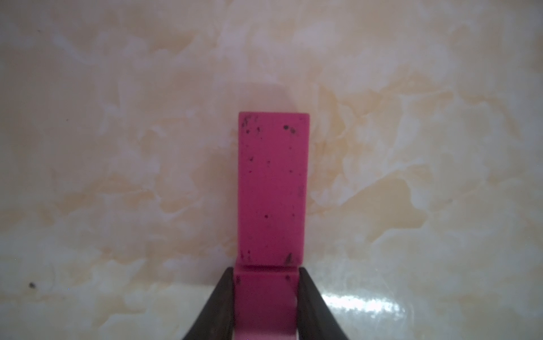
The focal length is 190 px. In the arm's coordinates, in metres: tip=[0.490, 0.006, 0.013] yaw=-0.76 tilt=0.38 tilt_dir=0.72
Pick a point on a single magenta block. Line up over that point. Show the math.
Single magenta block: at (273, 187)
Going straight down, the gripper lands at: (266, 276)
Offset right in the picture: about 0.003 m
Offset up in the picture: about 0.045 m
Picture right, in the arm's axes = (cos(yaw), sin(yaw)) = (cos(-0.76), sin(-0.76)) = (0.725, -0.689)
Picture up, in the arm's axes = (-sin(yaw), cos(yaw)) = (0.689, 0.725)
Move = offset right * picture right + offset up * picture up = 0.003 * (0.725, -0.689) + 0.045 * (0.689, 0.725) = (0.033, 0.031) m
Target = tip + move = (0.490, 0.006) + (0.033, 0.031) = (0.523, 0.037) m
Distance to move = sqrt(0.033^2 + 0.031^2) = 0.045 m
Lined up already (within 0.02 m)? 0.045 >= 0.02, so no
